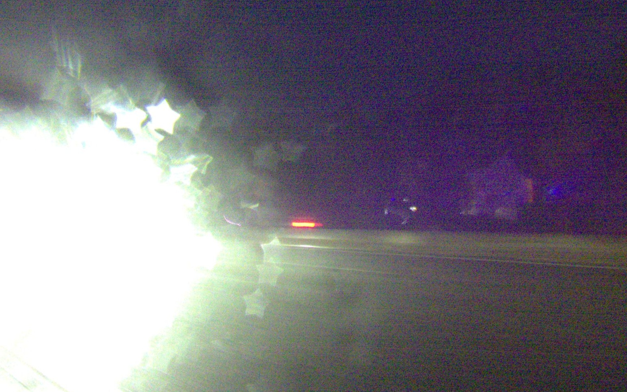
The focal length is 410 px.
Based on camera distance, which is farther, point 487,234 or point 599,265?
point 487,234

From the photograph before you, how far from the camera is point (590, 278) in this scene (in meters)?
8.83

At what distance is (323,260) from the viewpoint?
12.8 meters

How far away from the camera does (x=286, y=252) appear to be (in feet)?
51.4

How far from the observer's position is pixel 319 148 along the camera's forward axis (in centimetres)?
231

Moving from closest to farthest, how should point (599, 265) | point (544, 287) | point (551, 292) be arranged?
point (551, 292) < point (544, 287) < point (599, 265)

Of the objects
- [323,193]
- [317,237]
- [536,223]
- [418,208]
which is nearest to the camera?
[536,223]

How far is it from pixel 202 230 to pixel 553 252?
644 inches

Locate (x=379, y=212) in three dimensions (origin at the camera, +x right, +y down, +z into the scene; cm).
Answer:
(997, 251, 6331)

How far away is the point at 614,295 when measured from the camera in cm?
719

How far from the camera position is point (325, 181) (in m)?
76.8

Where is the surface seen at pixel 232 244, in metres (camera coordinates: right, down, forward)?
(-4.09, 2.37, 20.23)

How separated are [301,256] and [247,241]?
617cm

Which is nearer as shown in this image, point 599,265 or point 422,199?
point 599,265

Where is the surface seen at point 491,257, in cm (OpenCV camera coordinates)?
(549, 186, 1293)

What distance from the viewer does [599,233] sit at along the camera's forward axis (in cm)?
1151

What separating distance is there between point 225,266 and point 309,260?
2.68 metres

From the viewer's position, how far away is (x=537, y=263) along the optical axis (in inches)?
461

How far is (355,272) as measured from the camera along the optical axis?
10.0 m

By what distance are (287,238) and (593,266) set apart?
11.2m

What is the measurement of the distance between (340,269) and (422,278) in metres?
2.40

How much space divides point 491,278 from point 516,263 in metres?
3.34

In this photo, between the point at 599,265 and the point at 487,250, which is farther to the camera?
the point at 487,250
